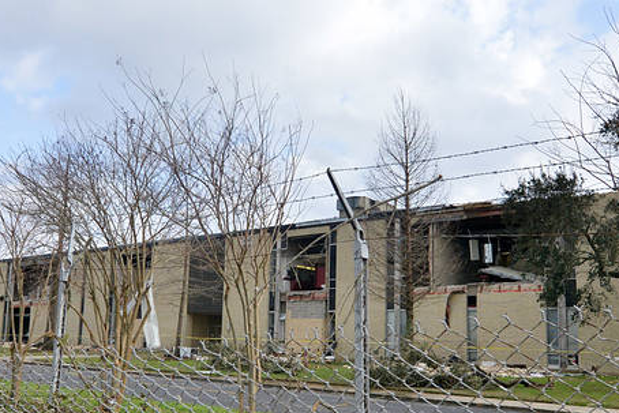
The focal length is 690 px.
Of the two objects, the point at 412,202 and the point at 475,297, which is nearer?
the point at 412,202

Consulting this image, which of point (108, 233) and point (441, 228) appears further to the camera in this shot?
point (441, 228)

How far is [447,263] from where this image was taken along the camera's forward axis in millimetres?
28117

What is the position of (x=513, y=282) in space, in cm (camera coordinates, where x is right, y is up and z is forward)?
(750, -287, 2554)

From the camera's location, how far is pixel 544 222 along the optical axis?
21048 millimetres

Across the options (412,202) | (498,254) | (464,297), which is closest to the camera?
(412,202)

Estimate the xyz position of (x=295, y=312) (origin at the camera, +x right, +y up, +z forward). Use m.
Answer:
(-0.63, -4.68, 29.90)

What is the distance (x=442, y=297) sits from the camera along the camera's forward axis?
19334mm

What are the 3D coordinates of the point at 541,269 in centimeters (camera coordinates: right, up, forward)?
(703, -195, 2101)

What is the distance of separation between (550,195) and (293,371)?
1988cm

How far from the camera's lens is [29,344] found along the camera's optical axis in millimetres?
5494

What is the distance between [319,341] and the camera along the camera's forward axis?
8.08 feet

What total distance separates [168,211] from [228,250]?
47.1 inches

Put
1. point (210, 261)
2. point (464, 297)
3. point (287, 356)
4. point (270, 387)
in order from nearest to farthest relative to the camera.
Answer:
point (287, 356), point (270, 387), point (210, 261), point (464, 297)

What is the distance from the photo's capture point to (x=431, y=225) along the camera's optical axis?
22.8 meters

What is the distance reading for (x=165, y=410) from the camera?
12.0 feet

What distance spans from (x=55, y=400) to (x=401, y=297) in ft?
59.3

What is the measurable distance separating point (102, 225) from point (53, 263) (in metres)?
1.61

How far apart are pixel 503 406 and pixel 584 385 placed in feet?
0.81

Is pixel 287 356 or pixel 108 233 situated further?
pixel 108 233

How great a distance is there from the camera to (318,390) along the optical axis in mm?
2777

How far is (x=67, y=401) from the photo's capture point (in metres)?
3.88

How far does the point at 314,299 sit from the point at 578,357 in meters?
28.2
